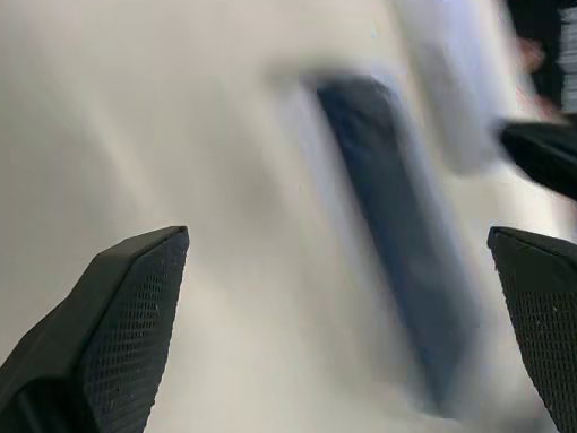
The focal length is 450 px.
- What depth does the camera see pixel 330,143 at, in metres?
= 0.207
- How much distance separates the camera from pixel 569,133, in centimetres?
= 22.3
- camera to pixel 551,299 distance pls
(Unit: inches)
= 3.0
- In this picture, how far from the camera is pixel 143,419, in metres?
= 0.075
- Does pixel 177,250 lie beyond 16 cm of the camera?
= No
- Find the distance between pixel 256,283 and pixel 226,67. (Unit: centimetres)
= 8.7
